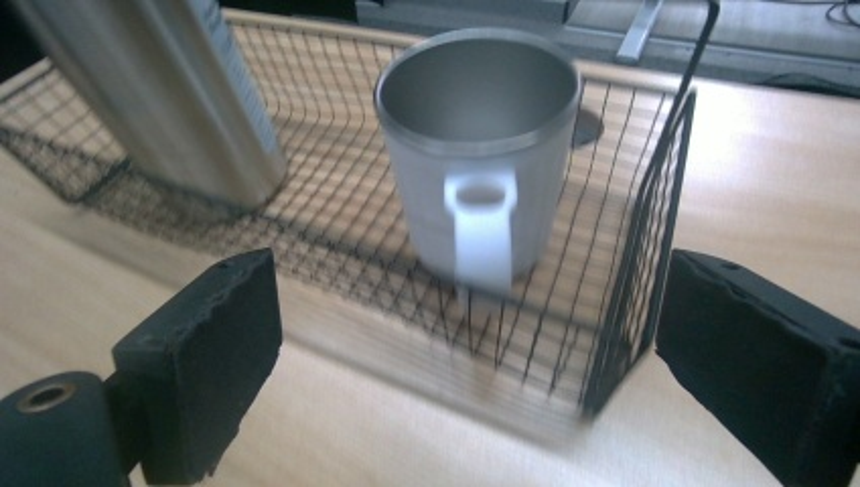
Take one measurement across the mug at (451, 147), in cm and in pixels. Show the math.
Physical size ~ 8.1 cm
Edges: (381, 130), (564, 176)
Size in the image = sqrt((564 - 381)**2 + (176 - 130)**2) = 189 px
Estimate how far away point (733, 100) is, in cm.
31.7
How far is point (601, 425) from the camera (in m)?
0.195
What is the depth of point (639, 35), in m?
1.441
